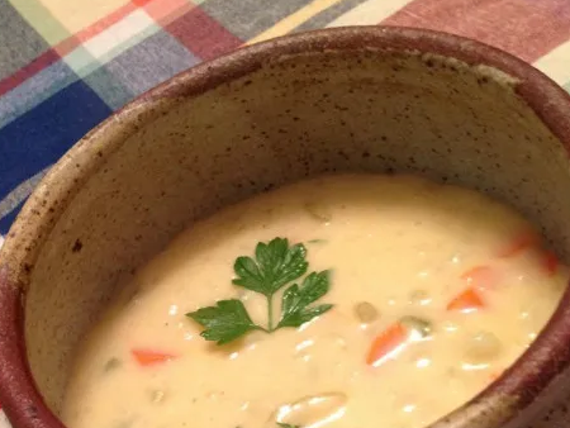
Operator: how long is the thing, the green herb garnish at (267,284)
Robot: 32 mm.
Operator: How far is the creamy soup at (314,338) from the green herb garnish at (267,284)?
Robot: 24 mm.
